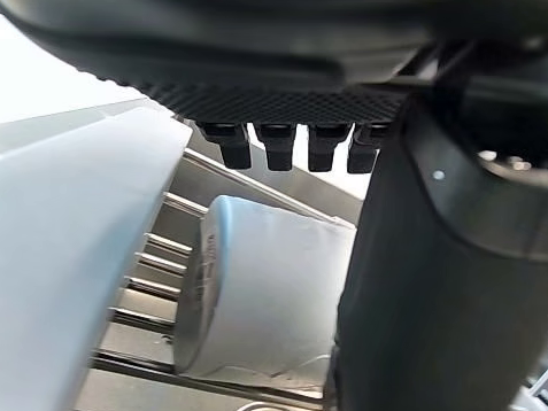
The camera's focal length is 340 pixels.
Find the depth of the spot at (17, 165).
(A) 15.9 centimetres
(B) 8.0 centimetres
(C) 31.4 centimetres
(B) 8.0 centimetres
Is the spot at (516, 181) at a shallower depth than the spot at (276, 280)?
(A) No
(B) Yes
(B) Yes
What depth would a depth sensor at the camera report for the spot at (168, 115)?
(A) 43.1 centimetres
(B) 19.7 centimetres
(B) 19.7 centimetres
The spot at (516, 181) to the spot at (17, 165), how far?
(A) 5.1 centimetres
(B) 9.4 centimetres
(B) 9.4 centimetres
Distance of the spot at (226, 238) from the lens?
(A) 3.9 centimetres
(B) 10.4 centimetres
(C) 6.4 centimetres
(B) 10.4 centimetres
Depth reading at the spot at (136, 119)?
(A) 28.5 centimetres
(B) 8.8 centimetres
(C) 4.9 centimetres
(D) 15.8 centimetres
(D) 15.8 centimetres
How far is the spot at (239, 364) from me, looking through this camera?
(A) 10.5 centimetres
(B) 3.0 centimetres
(C) 1.6 centimetres
(D) 5.6 centimetres
(A) 10.5 centimetres
